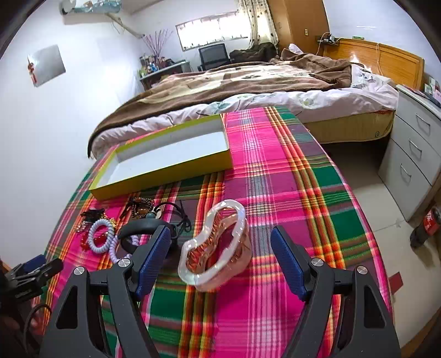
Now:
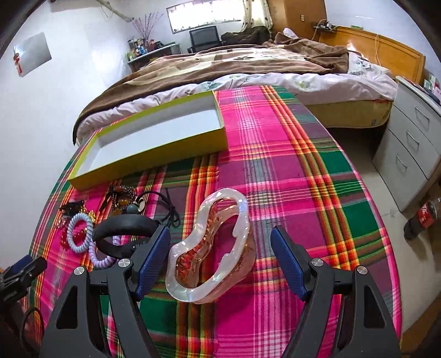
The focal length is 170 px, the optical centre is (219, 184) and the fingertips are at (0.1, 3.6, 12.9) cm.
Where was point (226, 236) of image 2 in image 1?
[228, 239]
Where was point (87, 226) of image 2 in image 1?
[109, 230]
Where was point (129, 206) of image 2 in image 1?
[148, 214]
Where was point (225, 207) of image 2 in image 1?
[228, 215]
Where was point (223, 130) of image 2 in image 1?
[228, 151]
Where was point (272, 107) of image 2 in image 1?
[274, 128]
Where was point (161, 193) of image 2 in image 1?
[176, 204]
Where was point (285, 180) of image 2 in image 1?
[280, 193]
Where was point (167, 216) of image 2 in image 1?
[180, 222]
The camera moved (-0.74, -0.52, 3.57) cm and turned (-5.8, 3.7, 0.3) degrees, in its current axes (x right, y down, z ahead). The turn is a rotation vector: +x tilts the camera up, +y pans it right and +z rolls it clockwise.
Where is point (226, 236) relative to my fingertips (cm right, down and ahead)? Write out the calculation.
Same point in image 1: (228, 239)
Lens distortion: small
Without the rotation = (228, 239) rotated by (5.8, -3.7, -0.3) degrees = (217, 220)
Shift in y = 220 − 236 = -16 px
Pixels from centre = 220 − 184 = 36 px
Depth = (focal length × move down − pixels from centre × move ahead) / shift = (170 × (-0.52) − 36 × 3.57) / (-16) = (-88.4 − 128.52) / (-16) = -216.92 / (-16) = 13.6 cm
Right of the camera = (x − centre x) × depth / focal length = (226 − 219) × 13.6 / 170 = 0.6 cm
Down from the camera = (y − centre y) × depth / focal length = (236 − 184) × 13.6 / 170 = 4.2 cm
Offset = (right, down, depth) − fingertips = (0.6, 4.2, 13.6) − (0.1, 3.6, 12.9) = (0.5, 0.6, 0.7) cm
Between the fingers? yes
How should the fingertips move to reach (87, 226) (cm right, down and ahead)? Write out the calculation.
Same point in image 1: (109, 230)
Lens distortion: large, but it mostly cancels out here
Without the rotation = (109, 230) rotated by (5.8, -3.7, -0.3) degrees = (96, 214)
Shift in y = 214 − 226 = -12 px
Pixels from centre = 214 − 184 = 30 px
Depth = (focal length × move down − pixels from centre × move ahead) / shift = (170 × (-0.52) − 30 × 3.57) / (-12) = (-88.4 − 107.1) / (-12) = -195.5 / (-12) = 16.3 cm
Right of the camera ≈ -16.8 cm
Down from the camera ≈ 5.3 cm
Offset = (right, down, depth) − fingertips = (-16.8, 5.3, 16.3) − (0.1, 3.6, 12.9) = (-16.9, 1.7, 3.4) cm
Between the fingers? no
